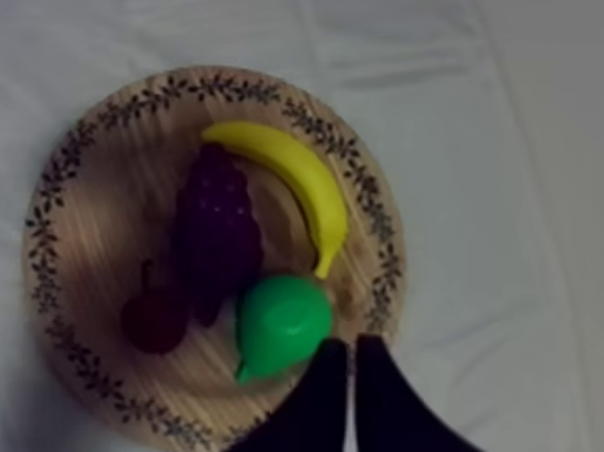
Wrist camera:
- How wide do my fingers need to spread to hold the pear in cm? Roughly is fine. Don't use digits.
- seven centimetres
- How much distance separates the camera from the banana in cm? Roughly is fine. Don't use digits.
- forty centimetres
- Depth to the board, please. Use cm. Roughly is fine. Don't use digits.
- thirty-five centimetres
